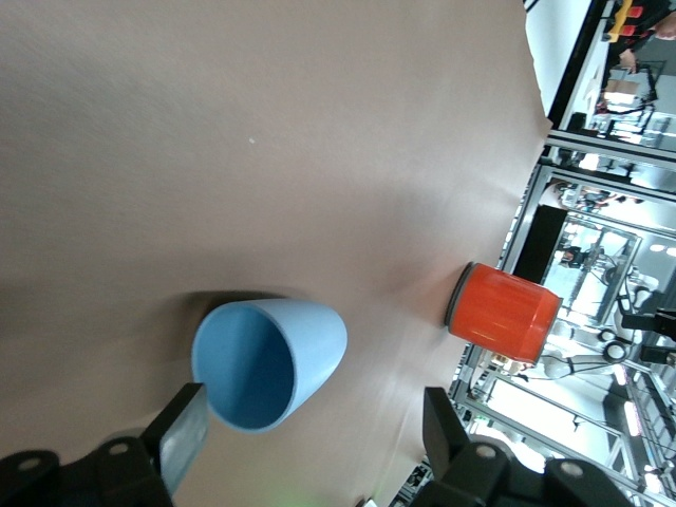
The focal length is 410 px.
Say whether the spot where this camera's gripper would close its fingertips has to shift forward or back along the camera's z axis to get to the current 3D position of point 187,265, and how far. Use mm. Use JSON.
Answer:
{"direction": "forward", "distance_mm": 72}

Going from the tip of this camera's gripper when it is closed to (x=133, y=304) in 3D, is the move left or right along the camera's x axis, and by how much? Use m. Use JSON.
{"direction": "left", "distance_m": 0.099}

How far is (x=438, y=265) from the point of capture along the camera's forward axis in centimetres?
71.9

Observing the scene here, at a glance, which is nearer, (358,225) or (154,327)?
(154,327)

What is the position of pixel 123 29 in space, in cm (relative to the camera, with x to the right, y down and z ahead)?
(-8.8, -9.3, 16.4)

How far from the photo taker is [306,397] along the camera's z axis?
0.272 m

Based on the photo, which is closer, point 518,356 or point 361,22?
point 361,22

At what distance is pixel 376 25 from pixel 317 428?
1.411 ft

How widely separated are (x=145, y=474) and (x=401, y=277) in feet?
1.626

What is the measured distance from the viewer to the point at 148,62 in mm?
177

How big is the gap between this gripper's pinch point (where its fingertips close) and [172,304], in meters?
0.119

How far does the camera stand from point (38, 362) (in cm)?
18.2

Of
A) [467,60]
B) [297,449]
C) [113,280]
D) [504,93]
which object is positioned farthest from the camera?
[504,93]

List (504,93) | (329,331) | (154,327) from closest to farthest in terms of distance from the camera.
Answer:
1. (154,327)
2. (329,331)
3. (504,93)

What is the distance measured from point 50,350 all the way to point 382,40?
0.308 meters

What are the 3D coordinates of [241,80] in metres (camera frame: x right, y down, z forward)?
(-0.055, -0.097, 0.223)

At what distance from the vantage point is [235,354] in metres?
0.283

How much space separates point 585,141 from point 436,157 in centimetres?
82.7

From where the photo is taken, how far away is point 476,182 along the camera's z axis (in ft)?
2.421

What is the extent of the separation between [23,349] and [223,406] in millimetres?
120

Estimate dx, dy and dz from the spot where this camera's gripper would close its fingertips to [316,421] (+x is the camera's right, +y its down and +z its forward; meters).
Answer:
(-0.019, 0.132, 0.319)

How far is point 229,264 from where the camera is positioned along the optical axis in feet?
0.875

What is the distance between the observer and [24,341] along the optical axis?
0.173m

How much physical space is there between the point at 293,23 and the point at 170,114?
0.324ft

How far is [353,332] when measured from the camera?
486 millimetres

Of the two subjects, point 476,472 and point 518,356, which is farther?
point 518,356

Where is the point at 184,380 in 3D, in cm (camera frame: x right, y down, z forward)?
(-10.3, 8.0, 26.7)
